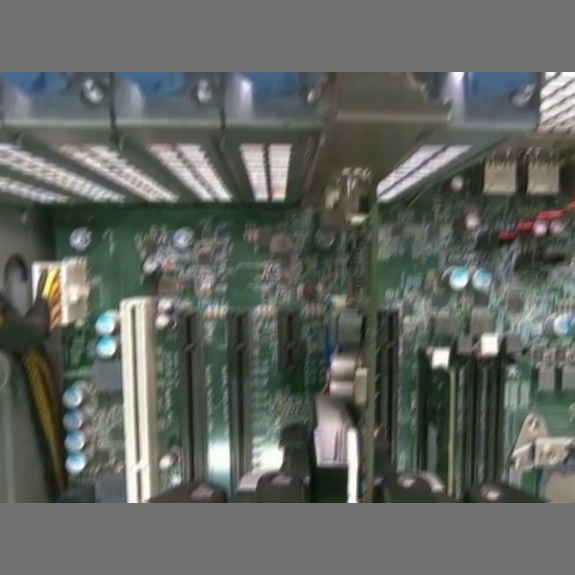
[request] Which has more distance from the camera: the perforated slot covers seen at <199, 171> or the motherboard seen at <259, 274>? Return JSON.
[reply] {"answer": "motherboard"}
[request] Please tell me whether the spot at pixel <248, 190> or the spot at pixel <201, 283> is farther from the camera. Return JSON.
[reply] {"answer": "spot at pixel <201, 283>"}
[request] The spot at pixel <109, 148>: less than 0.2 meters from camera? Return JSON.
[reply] {"answer": true}
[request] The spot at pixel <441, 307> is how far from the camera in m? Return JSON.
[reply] {"answer_m": 0.202}
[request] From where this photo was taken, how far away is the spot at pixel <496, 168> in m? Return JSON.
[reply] {"answer_m": 0.186}
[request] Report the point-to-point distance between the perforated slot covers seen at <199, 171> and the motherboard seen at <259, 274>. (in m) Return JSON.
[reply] {"answer_m": 0.072}
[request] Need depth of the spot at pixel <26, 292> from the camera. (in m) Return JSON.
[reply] {"answer_m": 0.188}
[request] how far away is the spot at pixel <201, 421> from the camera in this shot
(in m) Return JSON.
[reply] {"answer_m": 0.200}
